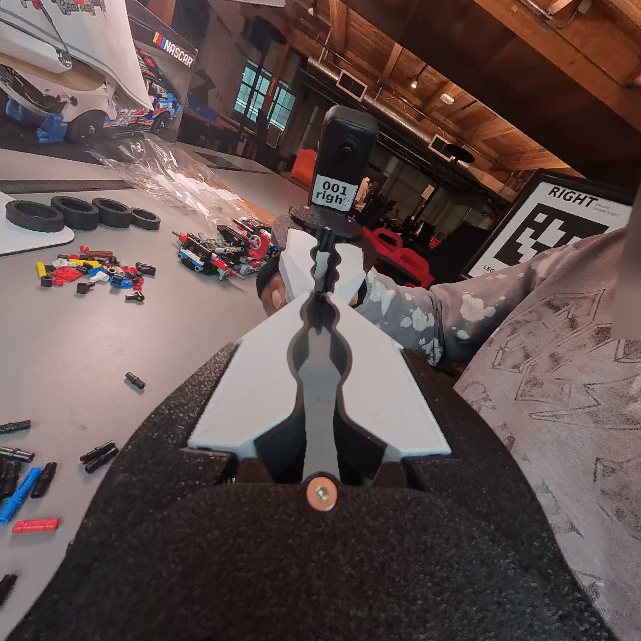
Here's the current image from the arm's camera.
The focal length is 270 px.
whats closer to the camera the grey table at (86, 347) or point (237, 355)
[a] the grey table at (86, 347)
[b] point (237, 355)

b

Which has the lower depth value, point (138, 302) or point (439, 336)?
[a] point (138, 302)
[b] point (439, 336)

a

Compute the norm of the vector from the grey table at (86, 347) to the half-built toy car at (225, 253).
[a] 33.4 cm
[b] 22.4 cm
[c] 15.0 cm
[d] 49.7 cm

b

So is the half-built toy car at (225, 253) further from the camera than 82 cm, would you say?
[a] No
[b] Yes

a

